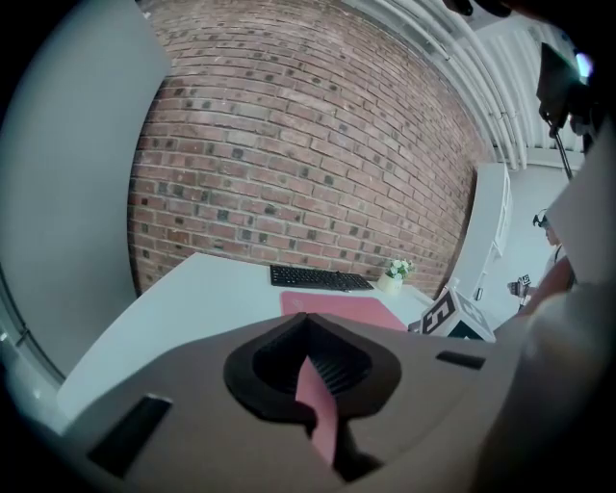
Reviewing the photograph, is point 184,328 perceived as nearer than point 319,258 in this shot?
Yes

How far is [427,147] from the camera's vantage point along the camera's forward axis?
0.622m

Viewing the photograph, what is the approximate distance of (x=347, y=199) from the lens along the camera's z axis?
60.1cm

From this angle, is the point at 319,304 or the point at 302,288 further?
the point at 302,288

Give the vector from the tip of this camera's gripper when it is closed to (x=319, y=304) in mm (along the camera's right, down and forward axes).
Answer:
(29, 133, 312)

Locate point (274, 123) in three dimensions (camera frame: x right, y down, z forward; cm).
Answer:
(-12.0, -45.1, 44.3)

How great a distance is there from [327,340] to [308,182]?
553 mm

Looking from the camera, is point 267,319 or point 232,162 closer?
point 267,319

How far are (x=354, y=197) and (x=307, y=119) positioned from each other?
0.378 metres

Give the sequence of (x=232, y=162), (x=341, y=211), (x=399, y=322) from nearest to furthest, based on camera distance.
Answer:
(x=399, y=322)
(x=232, y=162)
(x=341, y=211)

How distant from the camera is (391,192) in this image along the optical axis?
2.108ft

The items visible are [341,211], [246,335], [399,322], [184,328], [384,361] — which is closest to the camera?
[384,361]

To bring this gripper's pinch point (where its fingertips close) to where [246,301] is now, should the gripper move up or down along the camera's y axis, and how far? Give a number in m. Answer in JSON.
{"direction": "down", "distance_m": 0.098}

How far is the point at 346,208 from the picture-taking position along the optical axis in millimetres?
612

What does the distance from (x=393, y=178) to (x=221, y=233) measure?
821 mm

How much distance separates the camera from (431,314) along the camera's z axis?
0.136 meters

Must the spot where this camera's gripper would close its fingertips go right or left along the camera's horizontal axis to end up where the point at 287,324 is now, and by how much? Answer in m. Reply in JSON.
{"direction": "left", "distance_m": 0.020}

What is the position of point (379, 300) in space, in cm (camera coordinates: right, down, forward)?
(29.9, 23.5, 53.6)

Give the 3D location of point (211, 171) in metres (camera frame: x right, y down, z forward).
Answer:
(-0.350, -0.265, 0.443)

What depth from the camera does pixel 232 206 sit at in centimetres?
49.9

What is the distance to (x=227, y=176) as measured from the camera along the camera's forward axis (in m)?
0.464

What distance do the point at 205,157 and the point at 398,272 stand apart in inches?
36.07

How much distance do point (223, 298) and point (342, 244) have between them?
51.9 cm

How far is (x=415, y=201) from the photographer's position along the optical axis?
69.9 centimetres

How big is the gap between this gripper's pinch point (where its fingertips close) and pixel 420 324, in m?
0.155

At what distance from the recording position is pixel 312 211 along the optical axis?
1.902 feet

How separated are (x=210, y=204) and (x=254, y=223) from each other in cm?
18.6
